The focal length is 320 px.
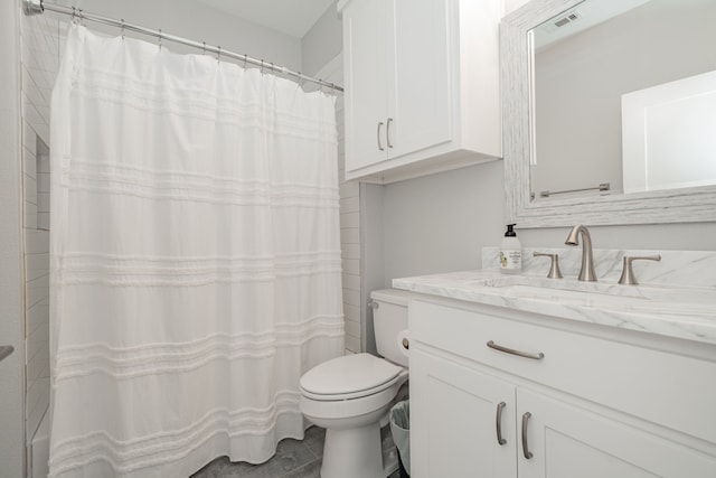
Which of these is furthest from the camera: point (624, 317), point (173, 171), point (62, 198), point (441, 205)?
point (441, 205)

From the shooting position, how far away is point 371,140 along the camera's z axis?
1.54 metres

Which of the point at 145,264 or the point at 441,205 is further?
the point at 441,205

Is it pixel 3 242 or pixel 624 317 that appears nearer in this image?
pixel 624 317

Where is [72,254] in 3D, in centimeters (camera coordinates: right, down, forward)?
(-108, 6, 119)

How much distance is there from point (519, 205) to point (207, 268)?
1370 mm

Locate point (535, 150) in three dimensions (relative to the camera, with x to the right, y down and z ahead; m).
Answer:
(0.69, -0.35, 1.24)

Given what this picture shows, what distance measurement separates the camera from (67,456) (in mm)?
1170

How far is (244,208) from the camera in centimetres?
152

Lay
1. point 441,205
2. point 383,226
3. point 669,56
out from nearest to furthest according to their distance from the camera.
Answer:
point 669,56
point 441,205
point 383,226

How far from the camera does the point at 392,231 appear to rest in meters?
1.95

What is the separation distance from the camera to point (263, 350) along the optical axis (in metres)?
1.52

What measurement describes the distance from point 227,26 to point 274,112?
3.58 feet

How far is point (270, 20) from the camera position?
7.46 ft

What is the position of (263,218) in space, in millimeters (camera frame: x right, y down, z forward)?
(-460, -98, 1536)

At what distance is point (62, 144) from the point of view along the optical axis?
45.4 inches

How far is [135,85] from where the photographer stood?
131cm

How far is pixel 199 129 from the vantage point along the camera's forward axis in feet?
4.69

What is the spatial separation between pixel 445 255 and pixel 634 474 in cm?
107

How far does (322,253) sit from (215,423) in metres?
0.96

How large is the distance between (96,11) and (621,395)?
2.78 meters

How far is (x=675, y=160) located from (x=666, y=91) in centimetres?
22

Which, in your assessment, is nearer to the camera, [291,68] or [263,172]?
[263,172]
